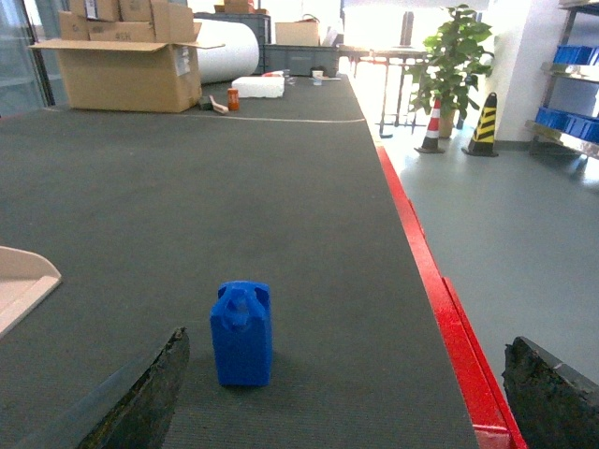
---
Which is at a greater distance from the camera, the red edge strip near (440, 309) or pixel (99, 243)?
Pixel (99, 243)
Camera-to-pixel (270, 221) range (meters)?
Around 0.630 m
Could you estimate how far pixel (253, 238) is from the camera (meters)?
Around 0.570 m
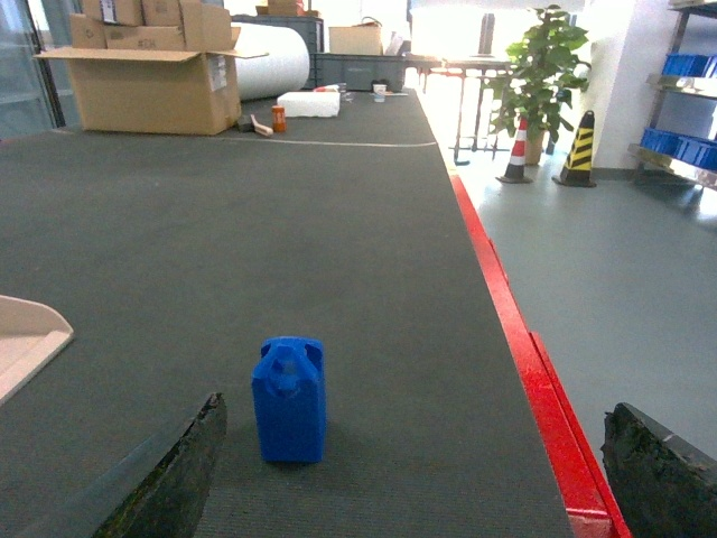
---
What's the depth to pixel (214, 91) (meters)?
Around 1.419 m
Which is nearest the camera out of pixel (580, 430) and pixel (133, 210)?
Pixel (580, 430)
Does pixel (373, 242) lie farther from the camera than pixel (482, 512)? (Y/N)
Y
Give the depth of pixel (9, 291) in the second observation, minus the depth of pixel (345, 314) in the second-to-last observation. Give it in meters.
0.124 m
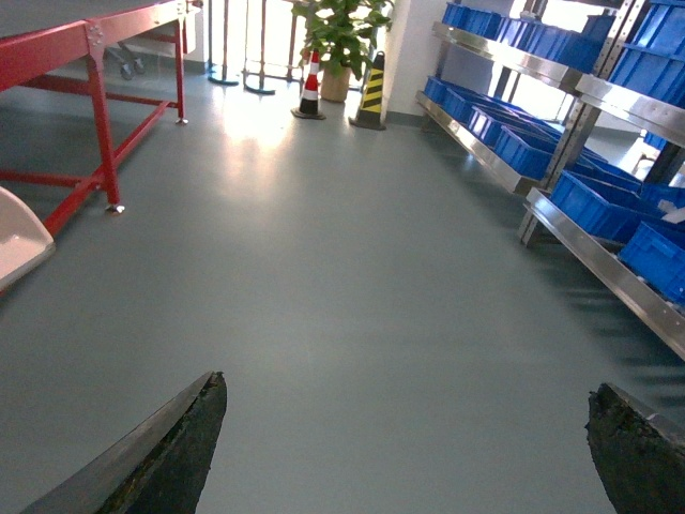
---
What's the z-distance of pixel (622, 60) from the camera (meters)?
Around 1.804 m
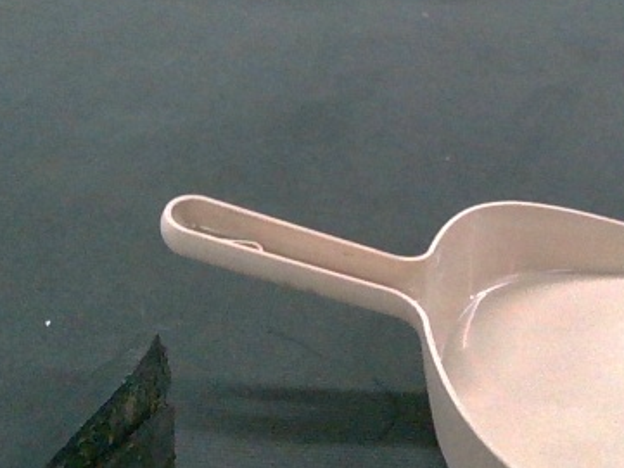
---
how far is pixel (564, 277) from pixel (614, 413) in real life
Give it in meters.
Around 0.098 m
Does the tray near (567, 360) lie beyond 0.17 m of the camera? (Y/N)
Y
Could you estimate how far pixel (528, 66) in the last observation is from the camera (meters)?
Around 0.776 m
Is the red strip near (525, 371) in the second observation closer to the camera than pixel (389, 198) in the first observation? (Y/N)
Y
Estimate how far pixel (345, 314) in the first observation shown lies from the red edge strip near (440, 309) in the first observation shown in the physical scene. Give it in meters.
Around 0.110 m
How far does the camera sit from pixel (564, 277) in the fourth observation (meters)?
Around 0.405 m
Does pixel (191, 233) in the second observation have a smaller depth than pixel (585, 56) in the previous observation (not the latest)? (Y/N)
Y
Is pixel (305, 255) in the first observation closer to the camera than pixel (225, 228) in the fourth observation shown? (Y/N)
N
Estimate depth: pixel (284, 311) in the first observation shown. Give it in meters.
Around 0.414 m
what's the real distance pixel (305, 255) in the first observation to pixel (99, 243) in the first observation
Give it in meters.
Around 0.302 m
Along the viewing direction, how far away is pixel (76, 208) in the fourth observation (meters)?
Around 0.515 m
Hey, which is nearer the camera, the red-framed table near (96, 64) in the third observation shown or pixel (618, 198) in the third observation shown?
The red-framed table near (96, 64) in the third observation shown
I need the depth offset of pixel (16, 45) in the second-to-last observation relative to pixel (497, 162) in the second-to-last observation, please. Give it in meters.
Around -1.505 m
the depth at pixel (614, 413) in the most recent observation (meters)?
Around 0.330 m
